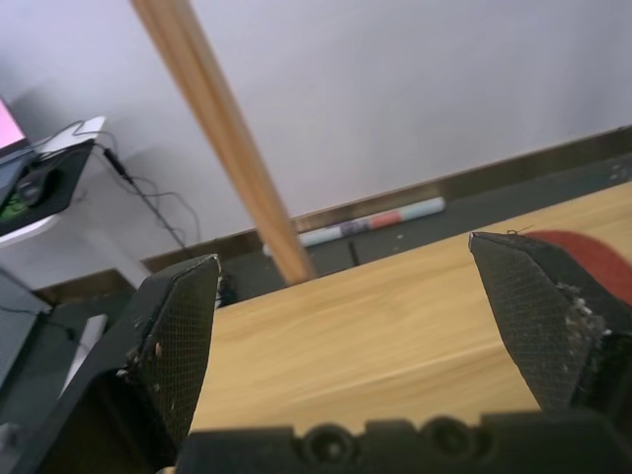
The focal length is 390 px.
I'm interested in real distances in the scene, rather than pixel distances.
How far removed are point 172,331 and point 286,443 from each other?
0.04 meters

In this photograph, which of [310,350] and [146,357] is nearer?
[146,357]

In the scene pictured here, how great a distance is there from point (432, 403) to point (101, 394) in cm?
25.4

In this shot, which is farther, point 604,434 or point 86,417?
point 86,417

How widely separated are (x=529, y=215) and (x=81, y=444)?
1.230 feet

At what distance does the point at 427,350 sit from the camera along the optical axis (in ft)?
0.99

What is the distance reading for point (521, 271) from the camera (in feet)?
0.26

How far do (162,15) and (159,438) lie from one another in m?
0.26

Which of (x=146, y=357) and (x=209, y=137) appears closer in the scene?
(x=146, y=357)

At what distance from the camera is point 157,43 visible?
251 millimetres

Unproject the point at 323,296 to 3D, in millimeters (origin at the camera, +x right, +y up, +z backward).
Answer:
(5, -57, -368)

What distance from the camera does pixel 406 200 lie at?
125.1 cm

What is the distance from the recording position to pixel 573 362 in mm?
68

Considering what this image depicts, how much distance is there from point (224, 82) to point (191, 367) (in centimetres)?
26.7

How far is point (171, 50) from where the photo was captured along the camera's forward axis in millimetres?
257

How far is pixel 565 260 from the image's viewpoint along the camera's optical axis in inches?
2.95

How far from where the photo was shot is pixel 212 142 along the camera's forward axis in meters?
0.30

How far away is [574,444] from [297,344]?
0.30 metres

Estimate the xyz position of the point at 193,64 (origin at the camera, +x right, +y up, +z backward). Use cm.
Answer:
(-8.6, 11.8, -26.5)

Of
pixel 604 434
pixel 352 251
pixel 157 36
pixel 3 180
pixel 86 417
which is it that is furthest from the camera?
pixel 352 251

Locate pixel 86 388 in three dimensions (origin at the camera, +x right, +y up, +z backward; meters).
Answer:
(-0.043, -0.028, -0.071)

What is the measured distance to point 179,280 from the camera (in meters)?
0.08

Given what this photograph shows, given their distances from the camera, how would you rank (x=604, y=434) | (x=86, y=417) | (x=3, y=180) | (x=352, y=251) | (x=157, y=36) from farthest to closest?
(x=352, y=251), (x=3, y=180), (x=157, y=36), (x=86, y=417), (x=604, y=434)
